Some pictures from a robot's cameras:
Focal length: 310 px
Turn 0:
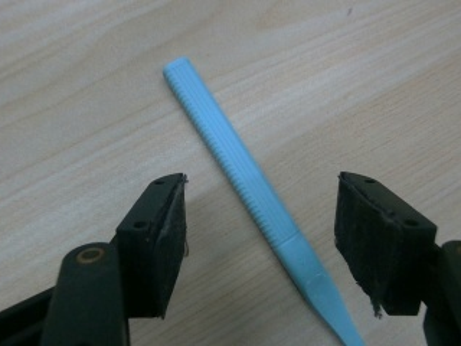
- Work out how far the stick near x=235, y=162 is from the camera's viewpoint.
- 0.122 meters
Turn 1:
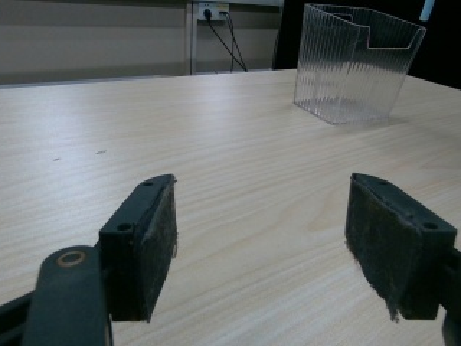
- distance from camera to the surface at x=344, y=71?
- 0.319 meters
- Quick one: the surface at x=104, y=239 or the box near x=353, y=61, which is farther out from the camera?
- the box near x=353, y=61
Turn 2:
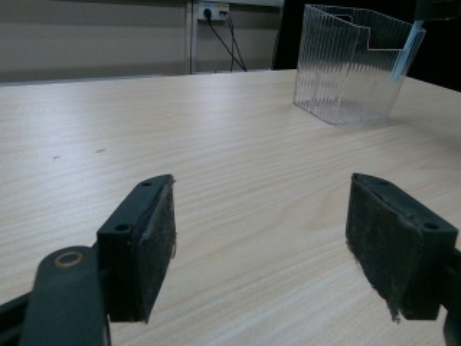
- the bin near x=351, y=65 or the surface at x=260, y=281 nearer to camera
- the surface at x=260, y=281
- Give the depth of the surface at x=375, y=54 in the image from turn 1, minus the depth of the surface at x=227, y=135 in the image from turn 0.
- 0.195 meters
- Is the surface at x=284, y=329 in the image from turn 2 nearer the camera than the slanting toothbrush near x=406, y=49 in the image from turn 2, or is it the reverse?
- the surface at x=284, y=329 in the image from turn 2
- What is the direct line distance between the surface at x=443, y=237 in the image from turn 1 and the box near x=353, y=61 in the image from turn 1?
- 0.288 meters
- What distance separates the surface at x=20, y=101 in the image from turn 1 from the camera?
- 0.339 meters
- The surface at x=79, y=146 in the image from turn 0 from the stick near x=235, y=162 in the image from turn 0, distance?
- 0.062 meters
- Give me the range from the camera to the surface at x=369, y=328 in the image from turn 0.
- 0.120 meters
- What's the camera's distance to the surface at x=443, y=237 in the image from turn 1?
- 0.065 meters
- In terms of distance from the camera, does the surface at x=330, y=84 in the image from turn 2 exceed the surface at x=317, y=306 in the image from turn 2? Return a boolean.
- true
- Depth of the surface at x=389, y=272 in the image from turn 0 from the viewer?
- 0.070 meters
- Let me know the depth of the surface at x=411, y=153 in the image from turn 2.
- 0.313 meters
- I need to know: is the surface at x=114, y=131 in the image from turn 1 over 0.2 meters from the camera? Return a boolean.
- true
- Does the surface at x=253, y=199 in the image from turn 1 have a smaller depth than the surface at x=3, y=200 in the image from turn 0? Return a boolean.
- false
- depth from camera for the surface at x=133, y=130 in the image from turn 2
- 0.298 meters
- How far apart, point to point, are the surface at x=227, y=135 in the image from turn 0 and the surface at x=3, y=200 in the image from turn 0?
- 0.089 meters
